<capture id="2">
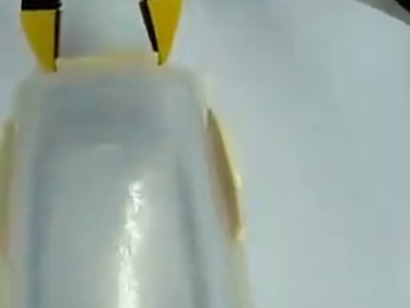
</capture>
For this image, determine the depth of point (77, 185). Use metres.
0.207
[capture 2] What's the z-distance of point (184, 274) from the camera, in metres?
0.185
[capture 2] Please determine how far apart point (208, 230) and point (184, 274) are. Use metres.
0.034
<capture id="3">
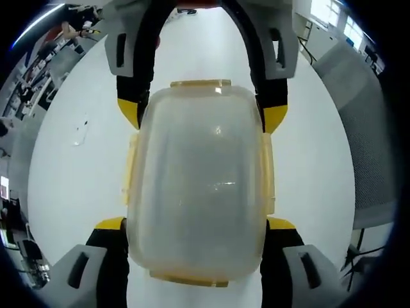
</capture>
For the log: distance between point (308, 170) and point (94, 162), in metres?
0.348
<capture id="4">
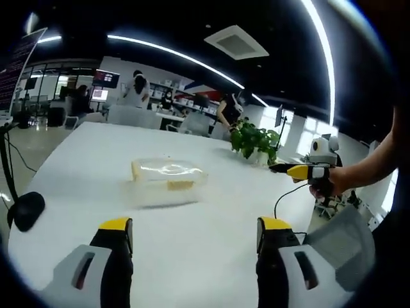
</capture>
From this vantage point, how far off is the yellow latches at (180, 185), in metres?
0.274
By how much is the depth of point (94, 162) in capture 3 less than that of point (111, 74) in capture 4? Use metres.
1.898
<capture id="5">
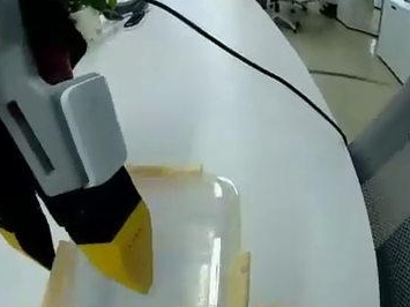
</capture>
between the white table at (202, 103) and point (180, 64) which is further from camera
point (180, 64)
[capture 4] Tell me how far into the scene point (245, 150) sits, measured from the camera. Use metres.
0.869
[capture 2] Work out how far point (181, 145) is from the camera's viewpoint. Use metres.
0.243
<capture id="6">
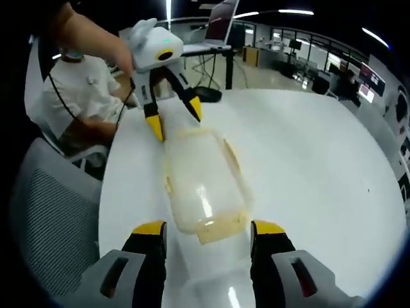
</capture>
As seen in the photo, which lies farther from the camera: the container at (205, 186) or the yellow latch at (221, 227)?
container
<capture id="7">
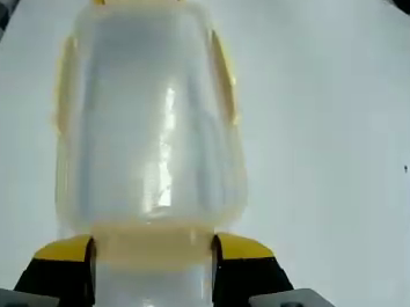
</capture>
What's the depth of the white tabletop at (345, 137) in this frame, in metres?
0.284
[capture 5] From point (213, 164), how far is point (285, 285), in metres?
0.140
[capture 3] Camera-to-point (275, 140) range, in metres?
0.168
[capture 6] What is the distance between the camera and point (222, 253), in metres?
0.140
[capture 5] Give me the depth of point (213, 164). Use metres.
0.256
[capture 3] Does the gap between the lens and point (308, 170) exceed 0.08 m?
yes
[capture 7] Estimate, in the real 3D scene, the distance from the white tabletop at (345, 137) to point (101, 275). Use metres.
0.310
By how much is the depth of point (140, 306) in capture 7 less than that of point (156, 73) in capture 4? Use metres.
4.346
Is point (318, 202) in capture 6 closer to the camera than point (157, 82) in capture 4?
yes
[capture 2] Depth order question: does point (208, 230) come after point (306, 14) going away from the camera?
no
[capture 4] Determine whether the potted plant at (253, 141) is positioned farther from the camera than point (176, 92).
no
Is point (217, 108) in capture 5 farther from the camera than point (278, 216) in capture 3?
yes
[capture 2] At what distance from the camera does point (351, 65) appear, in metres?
0.425
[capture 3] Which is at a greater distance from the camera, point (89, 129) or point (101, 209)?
point (89, 129)
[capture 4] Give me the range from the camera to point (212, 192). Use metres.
0.405
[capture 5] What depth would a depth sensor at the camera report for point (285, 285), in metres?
0.169
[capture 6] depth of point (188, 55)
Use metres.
0.368
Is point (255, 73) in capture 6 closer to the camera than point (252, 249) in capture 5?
no
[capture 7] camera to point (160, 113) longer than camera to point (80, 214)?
yes
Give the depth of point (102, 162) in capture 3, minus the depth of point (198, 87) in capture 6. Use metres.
-0.175
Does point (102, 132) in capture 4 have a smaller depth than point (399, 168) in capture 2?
no
